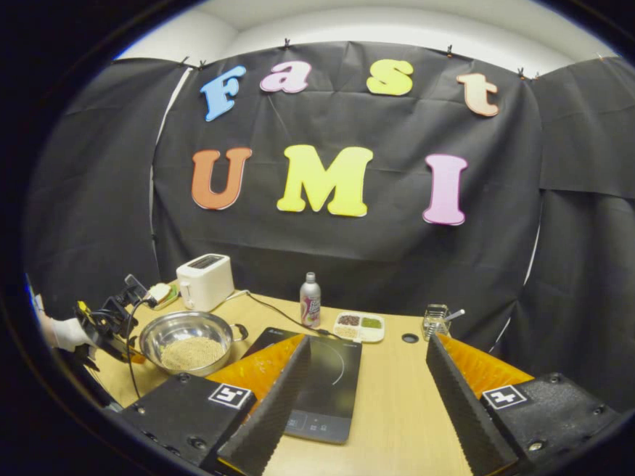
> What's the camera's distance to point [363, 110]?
From the lens, point [363, 110] is about 86.3 cm away.
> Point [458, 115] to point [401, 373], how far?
The estimated distance from point [401, 373] to point [458, 115] is 110.9 cm.
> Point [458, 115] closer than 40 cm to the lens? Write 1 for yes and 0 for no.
0
